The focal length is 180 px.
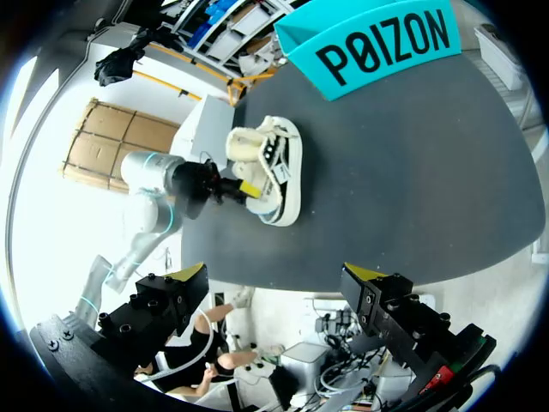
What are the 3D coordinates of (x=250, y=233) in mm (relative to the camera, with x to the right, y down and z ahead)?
(-60, 73, 443)

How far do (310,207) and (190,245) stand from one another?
593 mm

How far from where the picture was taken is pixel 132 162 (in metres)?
0.340

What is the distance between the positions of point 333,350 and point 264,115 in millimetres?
1184

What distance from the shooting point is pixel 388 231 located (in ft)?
0.764

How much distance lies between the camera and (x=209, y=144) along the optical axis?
56.2 cm

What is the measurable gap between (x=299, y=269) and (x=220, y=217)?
1.079ft

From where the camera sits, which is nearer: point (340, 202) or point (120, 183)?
point (340, 202)

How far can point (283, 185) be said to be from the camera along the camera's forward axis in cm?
33.9

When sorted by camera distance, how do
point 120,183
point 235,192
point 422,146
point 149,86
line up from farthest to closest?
point 149,86 → point 120,183 → point 235,192 → point 422,146

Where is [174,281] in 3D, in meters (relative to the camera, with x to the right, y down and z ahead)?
(-0.052, 0.040, 0.078)

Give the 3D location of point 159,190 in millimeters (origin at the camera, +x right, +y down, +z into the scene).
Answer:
(-262, -28, 351)

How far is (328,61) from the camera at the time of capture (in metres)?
0.249

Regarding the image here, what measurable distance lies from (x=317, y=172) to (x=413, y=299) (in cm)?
31.0

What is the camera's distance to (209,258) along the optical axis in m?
0.566

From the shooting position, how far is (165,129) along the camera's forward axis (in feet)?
4.748

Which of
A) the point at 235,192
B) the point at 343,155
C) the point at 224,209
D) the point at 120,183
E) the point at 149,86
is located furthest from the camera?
the point at 149,86

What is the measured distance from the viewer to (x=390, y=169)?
245 mm

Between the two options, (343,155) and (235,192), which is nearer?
(343,155)

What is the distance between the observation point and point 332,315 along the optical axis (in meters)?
0.817

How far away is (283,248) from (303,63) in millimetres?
366

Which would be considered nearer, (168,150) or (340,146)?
(340,146)

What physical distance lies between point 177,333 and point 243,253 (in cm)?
39.1
